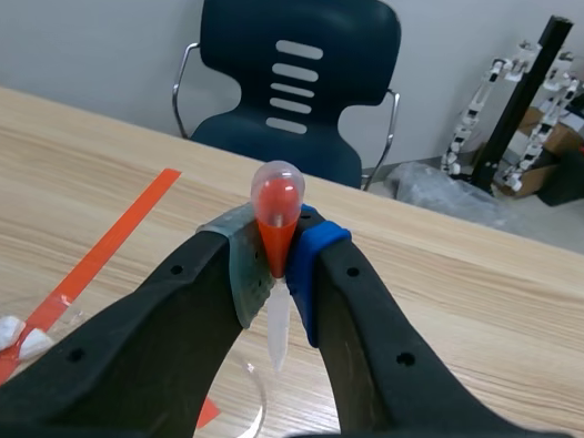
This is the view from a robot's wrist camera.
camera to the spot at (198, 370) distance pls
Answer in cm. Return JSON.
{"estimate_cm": 9.1}
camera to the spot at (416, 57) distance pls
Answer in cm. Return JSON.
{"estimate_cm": 134.2}
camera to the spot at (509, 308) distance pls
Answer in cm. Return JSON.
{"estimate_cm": 41.4}
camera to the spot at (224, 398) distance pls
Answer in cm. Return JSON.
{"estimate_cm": 31.5}
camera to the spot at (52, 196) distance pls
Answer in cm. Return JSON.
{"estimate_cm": 43.7}
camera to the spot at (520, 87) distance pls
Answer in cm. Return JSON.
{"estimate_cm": 144.6}
